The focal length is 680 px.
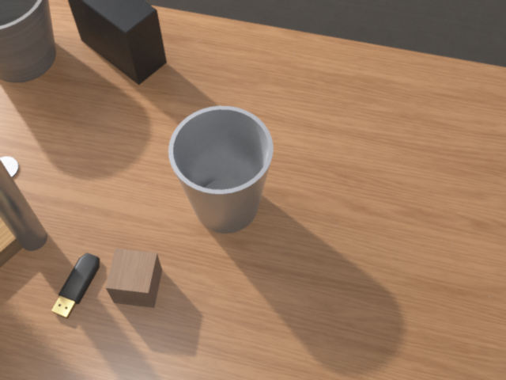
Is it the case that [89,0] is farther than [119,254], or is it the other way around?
[89,0]

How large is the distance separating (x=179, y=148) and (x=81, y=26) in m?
0.18

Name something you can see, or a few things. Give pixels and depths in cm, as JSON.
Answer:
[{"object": "box", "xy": [122, 34], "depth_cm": 52.3}, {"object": "plug", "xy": [77, 284], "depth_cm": 47.6}]

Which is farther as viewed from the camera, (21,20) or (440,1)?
(440,1)

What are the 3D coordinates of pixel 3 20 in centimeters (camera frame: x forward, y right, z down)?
(58.5, -21.5, -14.6)

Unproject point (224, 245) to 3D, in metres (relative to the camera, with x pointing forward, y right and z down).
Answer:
(0.498, -0.021, 0.040)

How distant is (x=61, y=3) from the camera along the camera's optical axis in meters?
0.62

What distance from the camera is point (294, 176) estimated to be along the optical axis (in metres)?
0.53

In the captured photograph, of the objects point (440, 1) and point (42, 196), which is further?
point (440, 1)

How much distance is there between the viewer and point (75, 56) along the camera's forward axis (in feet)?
1.93

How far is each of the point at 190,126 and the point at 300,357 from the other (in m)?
0.17

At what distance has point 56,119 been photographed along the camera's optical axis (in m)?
0.56

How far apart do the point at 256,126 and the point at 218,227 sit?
82 mm

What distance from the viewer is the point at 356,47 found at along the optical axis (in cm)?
58.9

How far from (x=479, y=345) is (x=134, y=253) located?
24.3 cm

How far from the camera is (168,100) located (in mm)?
564

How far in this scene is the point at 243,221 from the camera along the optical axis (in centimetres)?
48.9

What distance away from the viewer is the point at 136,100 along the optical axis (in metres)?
0.56
